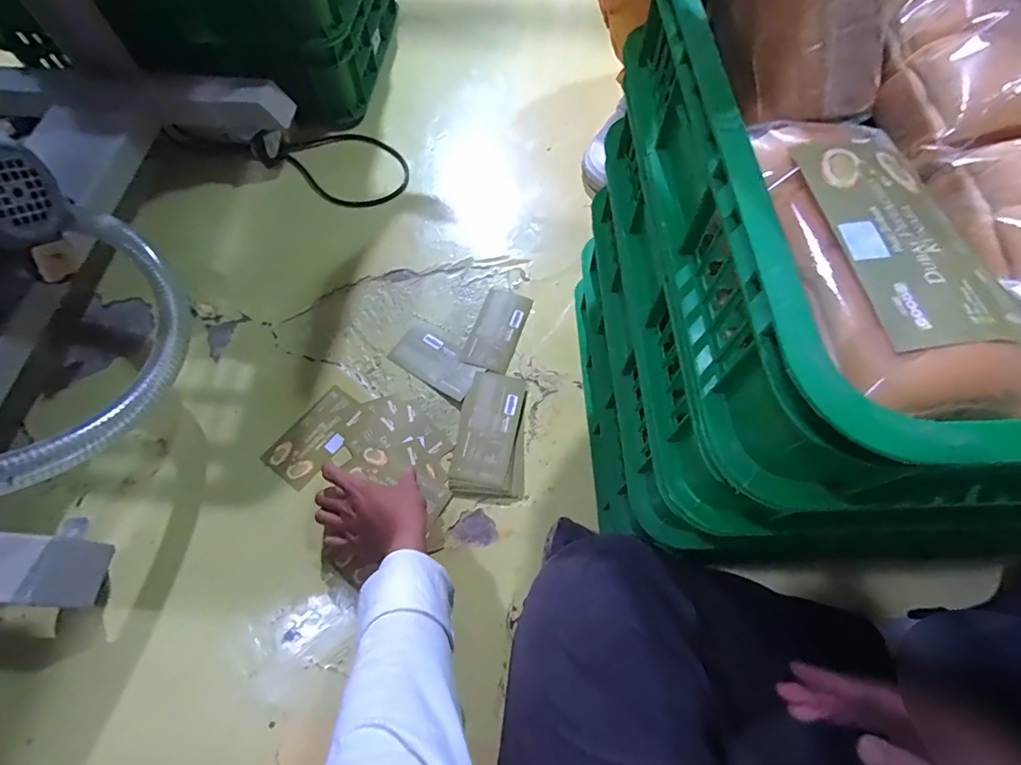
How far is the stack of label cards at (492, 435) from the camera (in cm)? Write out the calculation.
Endpoints: (488, 371), (485, 498)
Actual size ≈ 16.2 cm
Size in the image = √((488 − 485)² + (498 − 371)²) = 127 px
Focal length ≈ 480 px
Distance from the camera = focal length × actual size ÷ size in the image = 480 × 16.2 ÷ 127 = 61.2 cm
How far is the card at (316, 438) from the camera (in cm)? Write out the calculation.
Endpoints: (278, 475), (355, 399)
Actual size ≈ 14.0 cm
Size in the image = √((355 − 278)² + (475 − 399)²) = 108 px
Distance from the camera = focal length × actual size ÷ size in the image = 480 × 14.0 ÷ 108 = 62.2 cm
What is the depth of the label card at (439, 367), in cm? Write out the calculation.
Endpoints: (400, 338), (472, 384)
Actual size ≈ 11.9 cm
Size in the image = √((472 − 400)² + (384 − 338)²) = 85 px
Distance from the camera = focal length × actual size ÷ size in the image = 480 × 11.9 ÷ 85 = 67.2 cm
